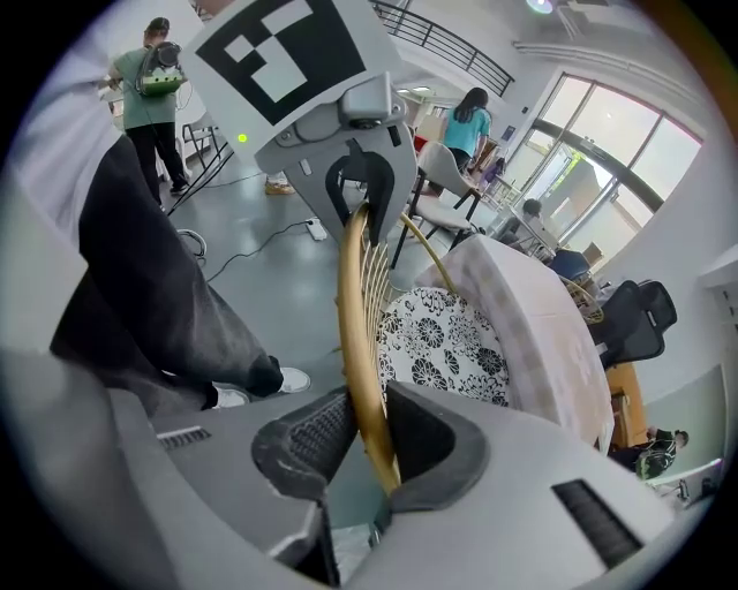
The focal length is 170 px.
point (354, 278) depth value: 113 millimeters.
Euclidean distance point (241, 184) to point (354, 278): 1913 millimeters.
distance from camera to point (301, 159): 94 millimeters.
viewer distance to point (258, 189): 1251 millimeters.
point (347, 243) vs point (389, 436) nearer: Point (389, 436).
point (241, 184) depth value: 1218 millimeters.
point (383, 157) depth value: 104 millimeters.
